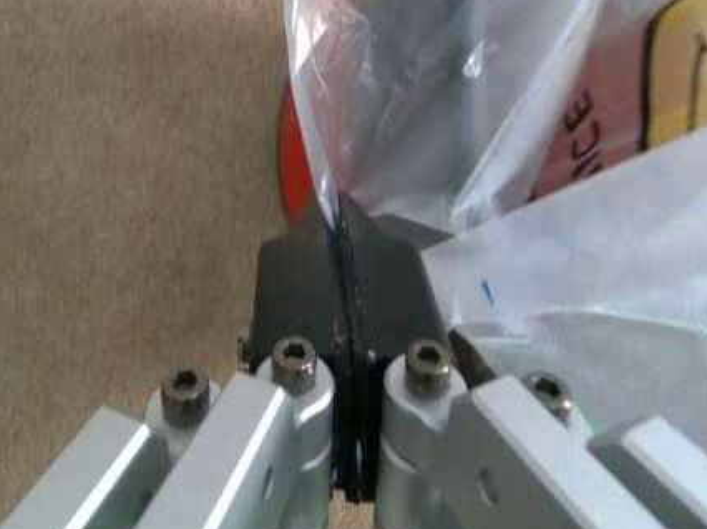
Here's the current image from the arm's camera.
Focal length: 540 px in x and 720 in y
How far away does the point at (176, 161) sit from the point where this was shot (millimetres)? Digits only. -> 396
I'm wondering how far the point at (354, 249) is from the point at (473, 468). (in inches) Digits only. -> 1.9
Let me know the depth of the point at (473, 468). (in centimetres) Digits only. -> 8.2
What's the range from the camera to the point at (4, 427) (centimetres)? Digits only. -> 33.6
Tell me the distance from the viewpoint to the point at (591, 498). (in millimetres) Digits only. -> 68
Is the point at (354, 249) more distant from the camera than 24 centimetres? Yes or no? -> No
